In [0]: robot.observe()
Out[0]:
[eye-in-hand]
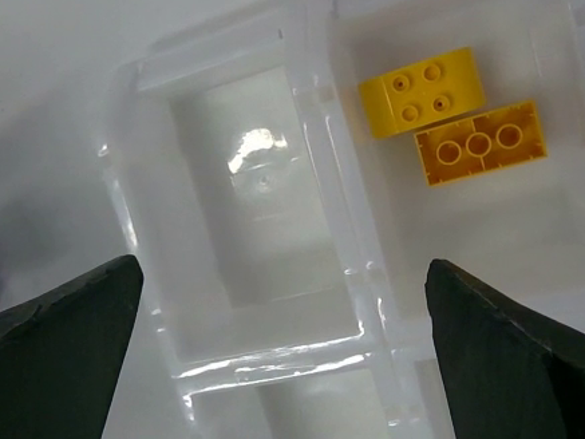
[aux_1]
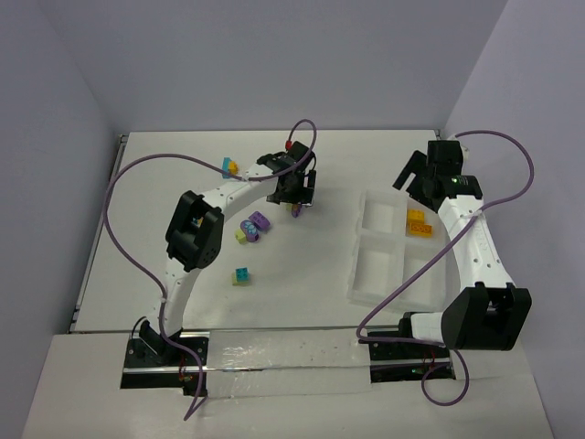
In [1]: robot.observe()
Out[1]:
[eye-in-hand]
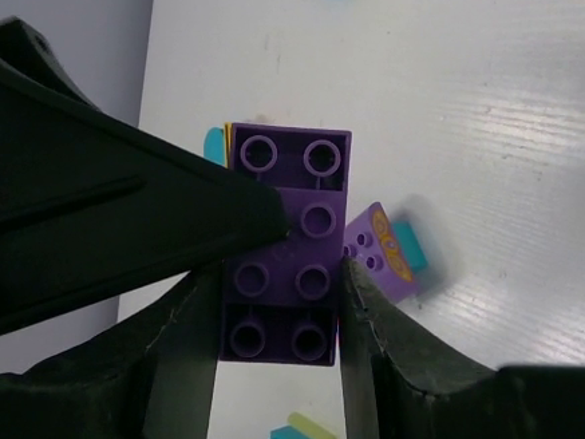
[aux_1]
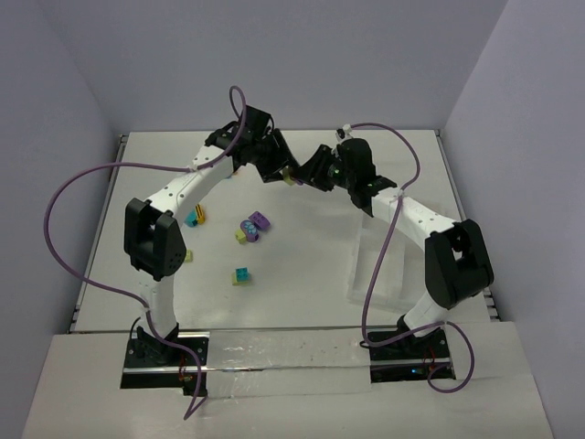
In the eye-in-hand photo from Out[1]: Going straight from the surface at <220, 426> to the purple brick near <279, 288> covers 44.1 cm.
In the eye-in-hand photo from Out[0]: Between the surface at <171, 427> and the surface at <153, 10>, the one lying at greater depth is the surface at <171, 427>.
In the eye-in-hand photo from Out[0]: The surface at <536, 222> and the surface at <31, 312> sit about 27.5 cm from each other.
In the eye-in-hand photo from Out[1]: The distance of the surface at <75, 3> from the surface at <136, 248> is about 65.7 cm.
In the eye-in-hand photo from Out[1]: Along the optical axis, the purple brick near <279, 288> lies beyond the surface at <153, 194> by 2.0 cm.
